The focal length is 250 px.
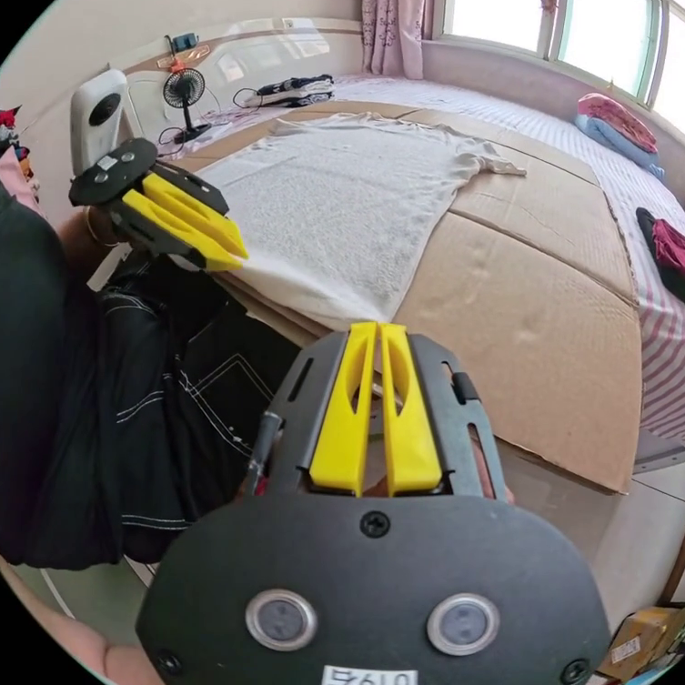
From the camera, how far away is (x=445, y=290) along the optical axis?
0.253 metres

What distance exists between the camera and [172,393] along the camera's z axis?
262 mm

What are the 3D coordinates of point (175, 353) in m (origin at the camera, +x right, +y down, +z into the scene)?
(-0.221, 0.016, 0.302)

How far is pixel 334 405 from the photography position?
8.0 cm

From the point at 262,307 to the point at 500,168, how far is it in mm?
541

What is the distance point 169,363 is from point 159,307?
0.142 meters

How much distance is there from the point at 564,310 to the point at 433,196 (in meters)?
0.248

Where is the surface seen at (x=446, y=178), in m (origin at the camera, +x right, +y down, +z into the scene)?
(0.175, -0.287, 0.367)

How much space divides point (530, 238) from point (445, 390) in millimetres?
353

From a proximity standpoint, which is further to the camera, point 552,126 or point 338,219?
point 552,126

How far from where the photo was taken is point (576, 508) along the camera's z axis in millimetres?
139

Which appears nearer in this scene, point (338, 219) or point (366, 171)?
point (338, 219)

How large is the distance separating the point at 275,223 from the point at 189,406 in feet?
0.868

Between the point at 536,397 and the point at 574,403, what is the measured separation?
0.156 feet

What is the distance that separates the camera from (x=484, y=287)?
0.822 ft

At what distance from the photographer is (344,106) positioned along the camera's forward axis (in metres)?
0.785

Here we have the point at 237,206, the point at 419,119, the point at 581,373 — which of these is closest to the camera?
the point at 581,373

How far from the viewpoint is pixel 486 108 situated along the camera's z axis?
2.934 ft

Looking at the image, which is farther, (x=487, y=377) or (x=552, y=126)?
(x=552, y=126)

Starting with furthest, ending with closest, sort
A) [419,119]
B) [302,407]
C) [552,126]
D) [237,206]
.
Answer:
1. [552,126]
2. [419,119]
3. [237,206]
4. [302,407]

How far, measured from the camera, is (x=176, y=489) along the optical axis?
0.742ft

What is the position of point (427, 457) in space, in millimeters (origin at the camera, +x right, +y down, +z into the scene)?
(22, 31, 63)

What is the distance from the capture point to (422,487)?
58 millimetres
